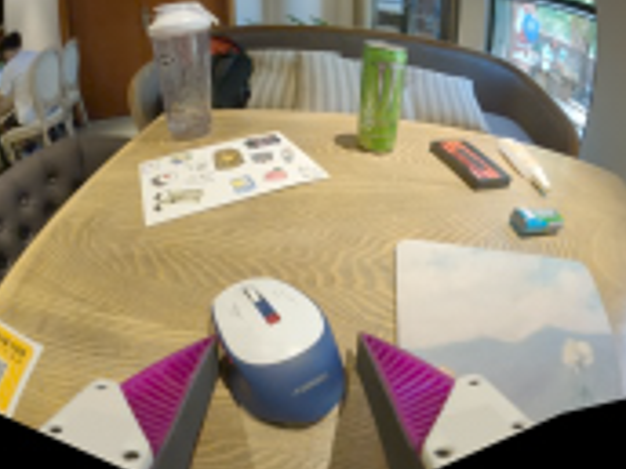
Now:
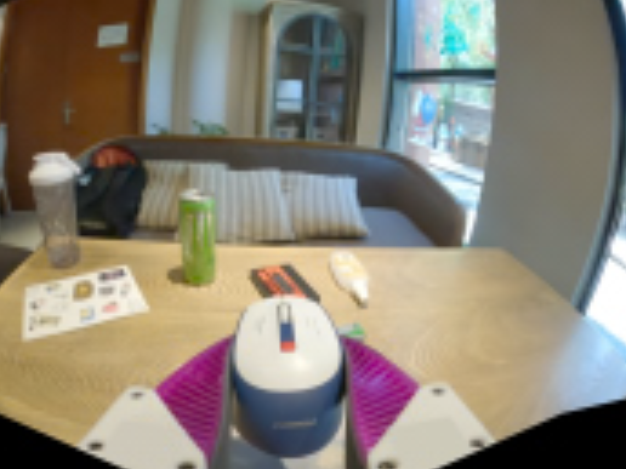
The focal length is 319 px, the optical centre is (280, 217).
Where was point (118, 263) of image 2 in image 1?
[265, 130]
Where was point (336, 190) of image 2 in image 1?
[456, 89]
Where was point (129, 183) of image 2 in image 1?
[234, 70]
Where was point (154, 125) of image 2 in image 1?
[247, 20]
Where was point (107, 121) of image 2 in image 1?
hidden
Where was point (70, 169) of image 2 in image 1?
[207, 18]
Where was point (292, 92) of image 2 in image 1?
out of view
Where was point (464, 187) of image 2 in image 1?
[567, 111]
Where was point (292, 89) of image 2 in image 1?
out of view
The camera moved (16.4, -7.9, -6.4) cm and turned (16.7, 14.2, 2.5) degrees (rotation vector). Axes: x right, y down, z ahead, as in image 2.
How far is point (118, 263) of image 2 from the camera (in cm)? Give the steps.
Match in image 1: (265, 130)
Lens distortion: too large to triangulate
Depth ≈ 56.0 cm
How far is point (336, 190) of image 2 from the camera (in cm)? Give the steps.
Match in image 1: (456, 89)
Lens distortion: too large to triangulate
Depth ≈ 147.3 cm
